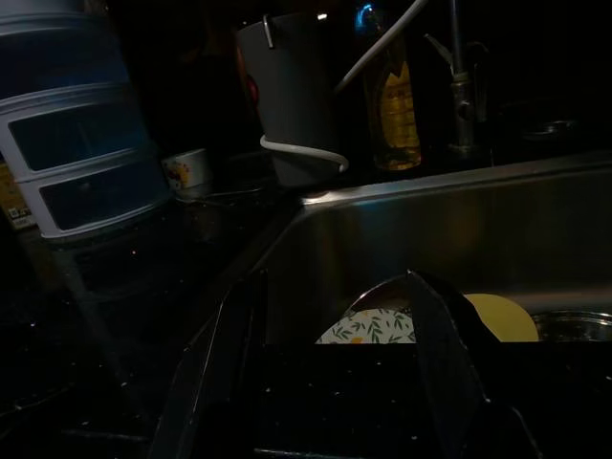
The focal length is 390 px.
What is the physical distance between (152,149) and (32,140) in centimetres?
17.4

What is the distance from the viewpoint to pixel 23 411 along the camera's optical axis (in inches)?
9.02

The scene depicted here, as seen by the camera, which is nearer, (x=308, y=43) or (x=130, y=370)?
(x=130, y=370)

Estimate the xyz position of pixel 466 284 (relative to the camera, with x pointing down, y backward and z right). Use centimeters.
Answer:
(9.0, -58.2, 23.8)

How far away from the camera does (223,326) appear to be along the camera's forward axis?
0.079m

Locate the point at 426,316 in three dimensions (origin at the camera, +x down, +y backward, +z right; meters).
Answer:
(0.023, -0.096, 0.029)

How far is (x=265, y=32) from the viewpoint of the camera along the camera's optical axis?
0.531 meters

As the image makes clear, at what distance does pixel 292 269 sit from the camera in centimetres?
52.3

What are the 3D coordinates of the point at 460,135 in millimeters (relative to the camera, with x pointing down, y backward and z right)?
(-131, -578, 228)

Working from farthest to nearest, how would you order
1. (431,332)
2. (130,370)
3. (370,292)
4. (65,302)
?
(370,292) > (65,302) > (130,370) > (431,332)

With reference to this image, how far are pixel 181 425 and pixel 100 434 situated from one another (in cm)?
17.5

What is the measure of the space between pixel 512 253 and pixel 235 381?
0.572 m

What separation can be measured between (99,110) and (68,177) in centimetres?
12.3

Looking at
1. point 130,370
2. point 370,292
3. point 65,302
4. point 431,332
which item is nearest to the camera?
point 431,332

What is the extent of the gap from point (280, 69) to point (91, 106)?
0.321 metres

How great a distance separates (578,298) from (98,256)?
0.645 m

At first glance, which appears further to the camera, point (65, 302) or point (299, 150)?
point (299, 150)

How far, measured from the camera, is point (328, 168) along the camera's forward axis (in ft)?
1.990

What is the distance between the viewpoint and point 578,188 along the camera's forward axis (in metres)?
0.503

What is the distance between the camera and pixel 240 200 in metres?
0.632

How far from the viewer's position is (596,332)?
44.3 cm

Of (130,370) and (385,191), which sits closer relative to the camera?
(130,370)

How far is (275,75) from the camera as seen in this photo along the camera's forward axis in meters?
0.560
